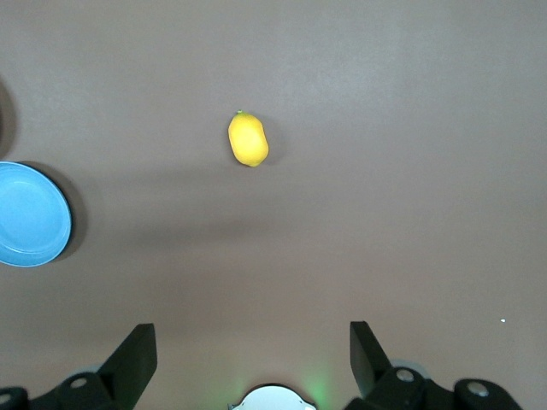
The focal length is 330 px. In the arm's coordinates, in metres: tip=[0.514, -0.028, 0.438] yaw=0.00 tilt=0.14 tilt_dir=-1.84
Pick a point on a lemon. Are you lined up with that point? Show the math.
Lemon: pixel (245, 130)
Spot straight below the gripper: (276, 178)
Gap right in the image ~ -0.046 m
Gap up in the image ~ 0.085 m
Image right, in the arm's axes = (cos(yaw), sin(yaw)) = (cos(0.00), sin(0.00)) = (1.000, 0.000)
Image up, in the arm's axes = (-sin(yaw), cos(yaw)) = (0.000, 1.000)
Move = gap right * image right + gap up * image up = -0.046 * (1.000, 0.000) + 0.085 * (0.000, 1.000) = (-0.046, 0.085) m
Target = tip + move = (0.514, -0.028) + (-0.046, 0.085) = (0.468, 0.057) m
Distance to move = sqrt((-0.046)**2 + 0.085**2) = 0.097 m
Lined up (within 0.02 m)? 0.097 >= 0.02, so no
